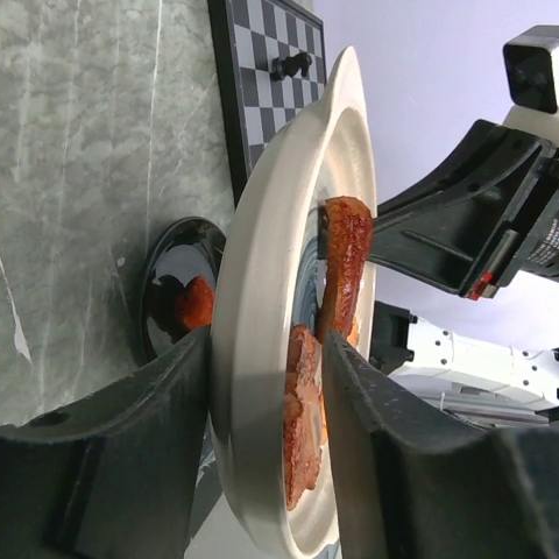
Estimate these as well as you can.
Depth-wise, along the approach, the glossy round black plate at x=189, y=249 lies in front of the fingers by 17 centimetres.
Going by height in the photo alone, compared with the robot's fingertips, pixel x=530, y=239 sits higher.
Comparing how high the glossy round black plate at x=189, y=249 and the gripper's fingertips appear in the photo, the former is higher.
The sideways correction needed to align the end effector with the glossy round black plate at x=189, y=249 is 7 centimetres left.
